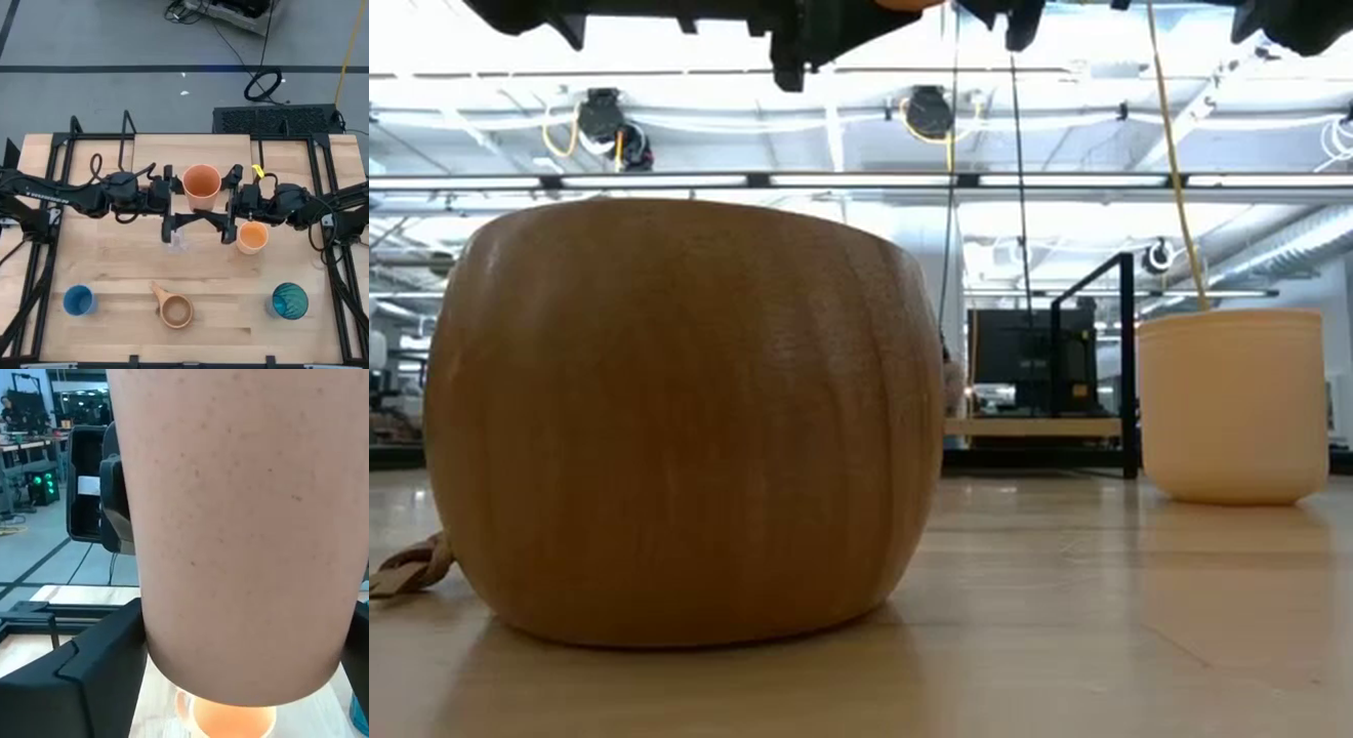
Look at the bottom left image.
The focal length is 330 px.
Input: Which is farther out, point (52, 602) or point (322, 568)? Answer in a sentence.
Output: Checking point (52, 602) against point (322, 568), the farther from the camera turns out to be point (52, 602).
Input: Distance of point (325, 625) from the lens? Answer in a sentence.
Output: The camera sees point (325, 625) at a depth of 7.2cm.
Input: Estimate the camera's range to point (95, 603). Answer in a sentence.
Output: Looking through the camera, point (95, 603) is about 68.0cm away.
